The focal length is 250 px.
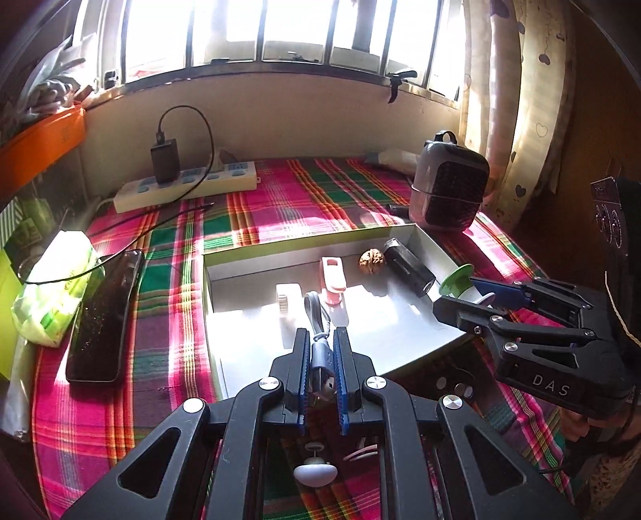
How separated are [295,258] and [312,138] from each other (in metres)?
0.366

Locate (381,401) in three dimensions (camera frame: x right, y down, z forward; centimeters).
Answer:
(1.9, 4.0, 6.8)

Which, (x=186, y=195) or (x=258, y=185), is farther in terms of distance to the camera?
(x=258, y=185)

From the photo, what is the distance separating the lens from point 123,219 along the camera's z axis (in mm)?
293

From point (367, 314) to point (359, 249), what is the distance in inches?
3.26

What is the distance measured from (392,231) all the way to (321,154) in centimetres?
33.7

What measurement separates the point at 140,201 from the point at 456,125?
797 millimetres

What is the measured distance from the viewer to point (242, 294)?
0.717ft

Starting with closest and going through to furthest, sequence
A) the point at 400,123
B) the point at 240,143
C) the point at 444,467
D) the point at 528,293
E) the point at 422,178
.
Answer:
the point at 444,467, the point at 528,293, the point at 422,178, the point at 240,143, the point at 400,123

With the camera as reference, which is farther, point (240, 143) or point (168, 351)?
point (240, 143)

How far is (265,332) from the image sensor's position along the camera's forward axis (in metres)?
0.195

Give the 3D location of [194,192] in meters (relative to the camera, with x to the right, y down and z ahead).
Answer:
(-0.196, -0.125, 0.337)

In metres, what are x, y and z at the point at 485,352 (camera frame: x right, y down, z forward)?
(0.167, 0.081, 0.199)

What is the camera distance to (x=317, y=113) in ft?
1.462

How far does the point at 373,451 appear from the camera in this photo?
4.90 inches

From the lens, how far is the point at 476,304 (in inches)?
5.09

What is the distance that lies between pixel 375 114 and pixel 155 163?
0.468 metres

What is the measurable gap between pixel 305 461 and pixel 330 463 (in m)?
0.021

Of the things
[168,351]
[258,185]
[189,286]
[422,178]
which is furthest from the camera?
[258,185]

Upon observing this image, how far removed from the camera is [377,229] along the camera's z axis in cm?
26.3

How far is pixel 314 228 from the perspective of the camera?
1.016ft

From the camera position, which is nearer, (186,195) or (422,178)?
(422,178)

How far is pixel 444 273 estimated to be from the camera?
0.250 m
